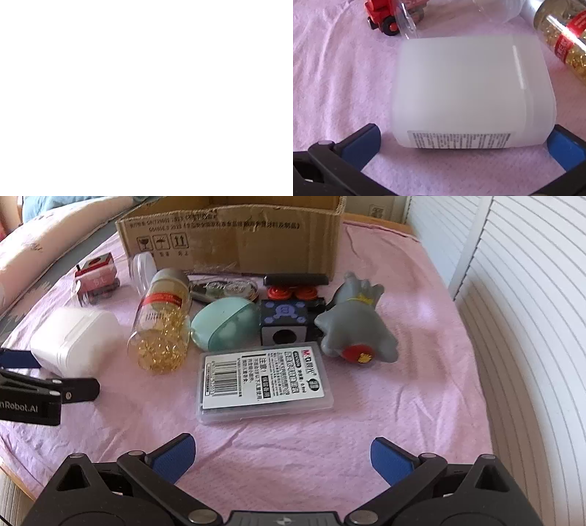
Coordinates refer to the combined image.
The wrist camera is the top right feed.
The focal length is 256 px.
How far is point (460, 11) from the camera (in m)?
0.22
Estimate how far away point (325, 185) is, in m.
0.06
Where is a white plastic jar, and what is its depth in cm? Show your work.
Pixel: (472, 91)
Edges: (391, 92), (553, 89)
Size in pixels = √((553 − 391)² + (92 − 89)²) = 162 px
True size ≈ 7.9 cm
Distance from the camera = focal length × true size / size in pixels = 256 × 7.9 / 162 = 12.5 cm
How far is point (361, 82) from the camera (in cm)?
17.3
